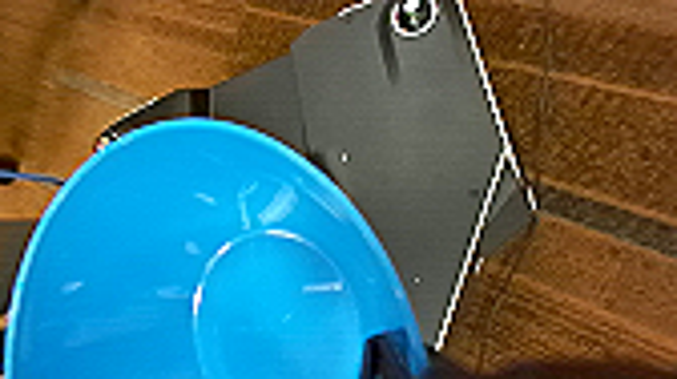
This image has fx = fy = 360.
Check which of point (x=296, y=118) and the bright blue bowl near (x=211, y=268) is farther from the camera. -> point (x=296, y=118)
